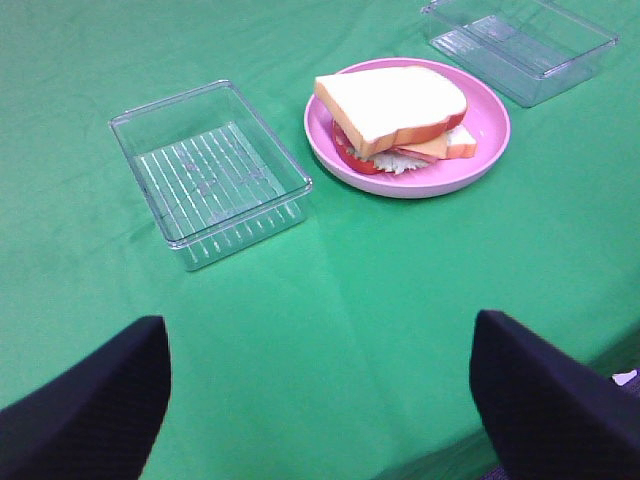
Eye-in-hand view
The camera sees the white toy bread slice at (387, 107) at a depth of 478 millimetres.
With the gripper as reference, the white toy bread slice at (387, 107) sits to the right.
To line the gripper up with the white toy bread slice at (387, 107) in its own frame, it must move 3 millimetres up.
